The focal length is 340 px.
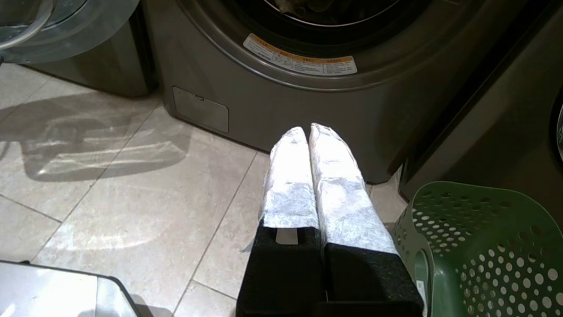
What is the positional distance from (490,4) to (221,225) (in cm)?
72.0

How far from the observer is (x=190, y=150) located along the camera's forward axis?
995 millimetres

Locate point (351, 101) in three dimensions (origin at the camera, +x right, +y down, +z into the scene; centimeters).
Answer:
(14.7, -12.1, 73.2)

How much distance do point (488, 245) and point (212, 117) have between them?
29.16 inches

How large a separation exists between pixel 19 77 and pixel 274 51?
0.885 m

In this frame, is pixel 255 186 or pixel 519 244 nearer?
pixel 519 244

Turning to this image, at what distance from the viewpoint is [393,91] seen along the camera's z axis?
67.4cm

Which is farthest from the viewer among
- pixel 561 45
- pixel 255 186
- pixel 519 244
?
pixel 255 186

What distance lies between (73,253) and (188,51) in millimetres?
542

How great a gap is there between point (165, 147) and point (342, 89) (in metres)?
0.555

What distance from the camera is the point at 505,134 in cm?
66.4

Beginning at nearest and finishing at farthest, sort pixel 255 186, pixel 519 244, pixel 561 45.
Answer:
pixel 561 45, pixel 519 244, pixel 255 186

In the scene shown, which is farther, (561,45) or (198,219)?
(198,219)

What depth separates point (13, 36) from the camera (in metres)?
0.526

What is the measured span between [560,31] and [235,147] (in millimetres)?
775

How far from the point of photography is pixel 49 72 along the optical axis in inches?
42.28

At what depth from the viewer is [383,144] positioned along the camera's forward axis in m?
0.824

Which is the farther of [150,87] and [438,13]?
[150,87]

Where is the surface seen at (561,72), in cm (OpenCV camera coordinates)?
(42.9, -13.3, 52.2)

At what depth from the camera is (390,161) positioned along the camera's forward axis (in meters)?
0.875

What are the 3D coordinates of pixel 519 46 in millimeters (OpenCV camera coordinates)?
(373, -175, 532)

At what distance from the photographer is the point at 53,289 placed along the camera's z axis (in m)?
0.516

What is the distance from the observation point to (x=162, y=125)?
1035mm
